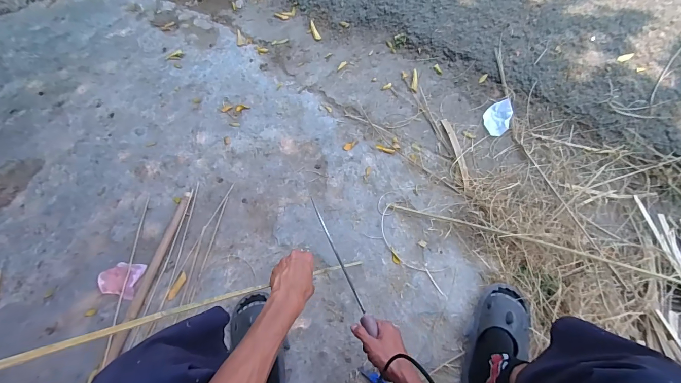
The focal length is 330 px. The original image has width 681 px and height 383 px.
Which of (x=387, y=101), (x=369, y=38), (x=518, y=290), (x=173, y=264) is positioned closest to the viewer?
(x=518, y=290)

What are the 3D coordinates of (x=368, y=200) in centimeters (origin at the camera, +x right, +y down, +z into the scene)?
(9.3, 2.8, 106.5)

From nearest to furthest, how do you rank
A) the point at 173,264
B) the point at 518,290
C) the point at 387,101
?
the point at 518,290, the point at 173,264, the point at 387,101

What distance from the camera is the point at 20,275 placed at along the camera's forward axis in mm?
1040

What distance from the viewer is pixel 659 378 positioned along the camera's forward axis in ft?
1.076

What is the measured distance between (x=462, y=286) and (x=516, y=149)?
1.647ft

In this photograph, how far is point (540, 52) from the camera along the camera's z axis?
1.173 m

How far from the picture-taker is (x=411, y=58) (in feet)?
4.288

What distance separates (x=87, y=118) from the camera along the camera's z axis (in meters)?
1.321

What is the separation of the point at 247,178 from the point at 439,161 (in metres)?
0.661

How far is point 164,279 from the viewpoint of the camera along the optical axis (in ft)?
3.251

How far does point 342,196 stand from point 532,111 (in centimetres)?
71.4

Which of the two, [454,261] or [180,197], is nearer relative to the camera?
[454,261]

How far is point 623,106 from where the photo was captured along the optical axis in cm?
103.8

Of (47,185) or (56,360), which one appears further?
(47,185)

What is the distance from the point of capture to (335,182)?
3.625 feet

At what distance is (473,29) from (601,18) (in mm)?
465

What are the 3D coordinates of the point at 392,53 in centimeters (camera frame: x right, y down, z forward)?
(21.1, -56.0, 133.3)

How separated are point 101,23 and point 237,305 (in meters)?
1.591

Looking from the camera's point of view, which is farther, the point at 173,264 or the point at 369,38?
the point at 369,38

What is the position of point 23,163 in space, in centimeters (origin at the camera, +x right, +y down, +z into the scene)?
(-115.5, -10.2, 122.7)

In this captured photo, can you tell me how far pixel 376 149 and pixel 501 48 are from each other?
1.989ft

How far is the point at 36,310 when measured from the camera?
3.271 feet
